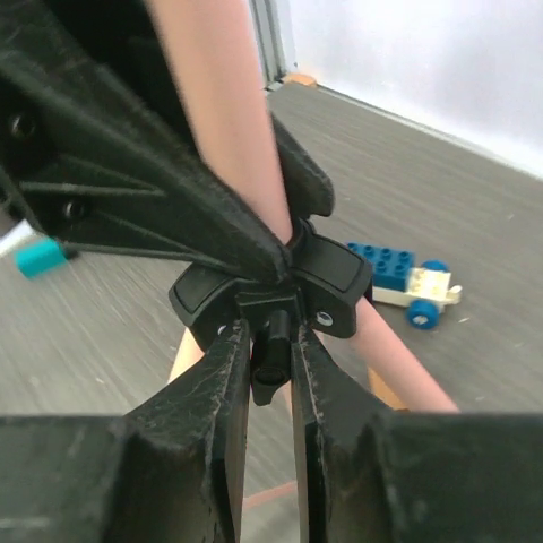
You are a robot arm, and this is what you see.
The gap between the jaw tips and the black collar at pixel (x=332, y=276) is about 1 inch.
